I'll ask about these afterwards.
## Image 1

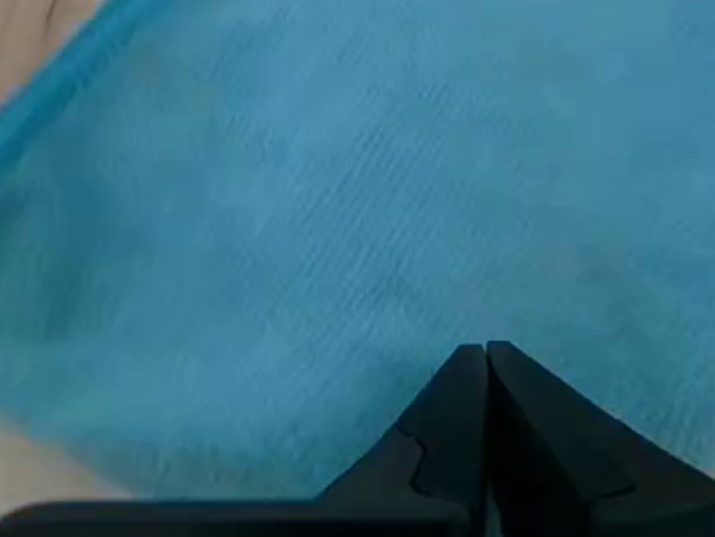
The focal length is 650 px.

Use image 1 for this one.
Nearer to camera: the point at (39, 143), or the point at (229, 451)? the point at (229, 451)
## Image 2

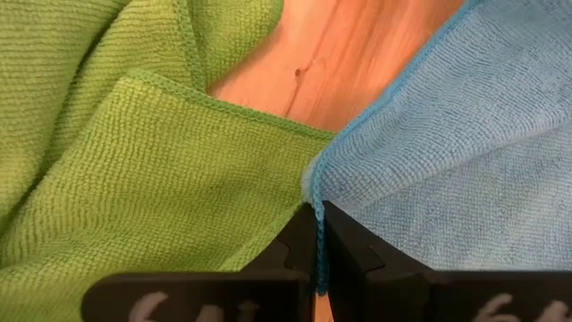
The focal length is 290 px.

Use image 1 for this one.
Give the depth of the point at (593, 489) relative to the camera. 5.8 centimeters
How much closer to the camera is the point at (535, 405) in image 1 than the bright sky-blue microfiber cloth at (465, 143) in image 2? 5.6 centimeters
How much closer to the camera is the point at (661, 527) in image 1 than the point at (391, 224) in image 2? 9.4 centimeters
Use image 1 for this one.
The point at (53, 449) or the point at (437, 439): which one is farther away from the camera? the point at (53, 449)
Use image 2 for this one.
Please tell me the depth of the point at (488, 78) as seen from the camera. 14.8 centimeters
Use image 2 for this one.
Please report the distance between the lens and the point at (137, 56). 11.5 centimeters
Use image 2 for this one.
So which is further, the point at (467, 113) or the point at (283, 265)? the point at (467, 113)
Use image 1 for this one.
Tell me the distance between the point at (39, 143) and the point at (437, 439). 12.8 centimeters
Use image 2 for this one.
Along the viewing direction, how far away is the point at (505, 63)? 15.1 centimeters
